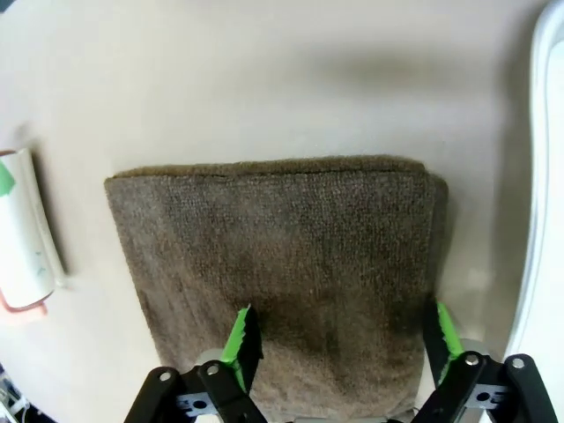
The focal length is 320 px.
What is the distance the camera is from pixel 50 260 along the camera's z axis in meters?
0.192

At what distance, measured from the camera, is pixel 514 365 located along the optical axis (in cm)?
7.2

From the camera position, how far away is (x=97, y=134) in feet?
0.531

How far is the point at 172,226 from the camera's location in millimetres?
152

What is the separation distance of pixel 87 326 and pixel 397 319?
0.236 metres

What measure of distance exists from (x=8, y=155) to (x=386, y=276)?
236 mm

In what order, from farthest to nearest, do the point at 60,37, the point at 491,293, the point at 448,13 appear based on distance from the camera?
the point at 60,37 > the point at 491,293 > the point at 448,13

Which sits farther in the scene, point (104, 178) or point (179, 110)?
point (104, 178)

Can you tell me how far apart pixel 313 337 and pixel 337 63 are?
0.407 ft

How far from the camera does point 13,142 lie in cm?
19.3

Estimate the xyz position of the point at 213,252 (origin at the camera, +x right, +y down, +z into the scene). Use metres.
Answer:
(-0.030, 0.015, 0.149)

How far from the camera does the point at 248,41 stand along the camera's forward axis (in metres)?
0.123

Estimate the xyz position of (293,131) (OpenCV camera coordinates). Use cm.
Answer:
(0.6, -3.7, 13.0)

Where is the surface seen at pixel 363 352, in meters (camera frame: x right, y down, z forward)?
(0.041, 0.063, 0.143)

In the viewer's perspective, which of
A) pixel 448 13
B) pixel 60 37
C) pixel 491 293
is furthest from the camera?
pixel 60 37

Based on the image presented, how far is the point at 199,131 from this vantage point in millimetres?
143

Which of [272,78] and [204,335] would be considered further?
[204,335]

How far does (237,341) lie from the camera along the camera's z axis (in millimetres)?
108

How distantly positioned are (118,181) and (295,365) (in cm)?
13.5

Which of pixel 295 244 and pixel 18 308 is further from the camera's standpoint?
pixel 18 308

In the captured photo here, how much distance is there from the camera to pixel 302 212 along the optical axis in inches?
5.11

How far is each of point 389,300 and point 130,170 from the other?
5.75 inches

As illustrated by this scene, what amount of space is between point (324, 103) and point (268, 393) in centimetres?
15.7
